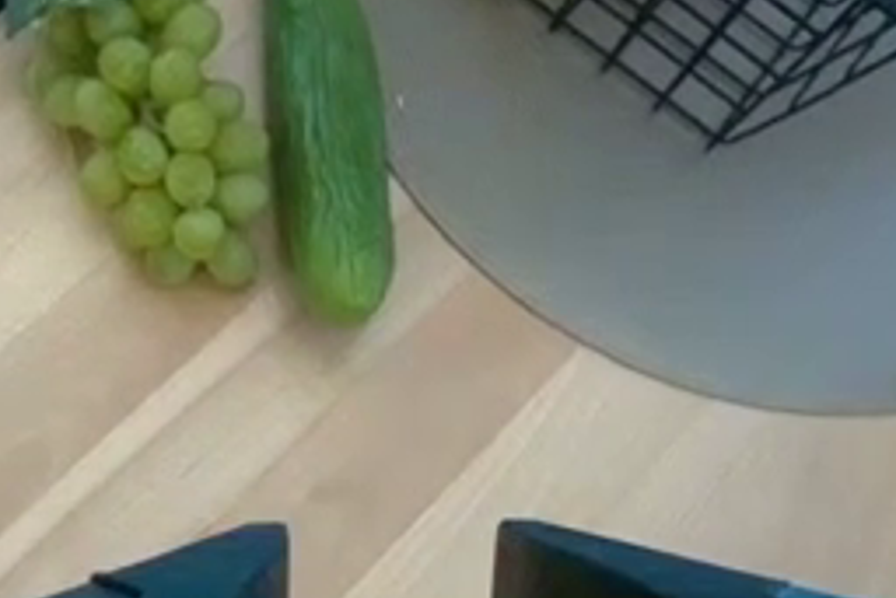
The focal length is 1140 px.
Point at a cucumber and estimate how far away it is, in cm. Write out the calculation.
Location: (323, 75)
Edges: (271, 114), (383, 105)
Size in the image = √((383 − 271)² + (114 − 105)²) = 112 px
Actual size ≈ 4.0 cm
Depth = focal length × actual size ÷ size in the image = 1140 × 4.0 ÷ 112 = 40.7 cm
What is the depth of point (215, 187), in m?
0.380
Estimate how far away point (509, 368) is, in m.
0.414
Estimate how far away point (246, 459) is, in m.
0.390
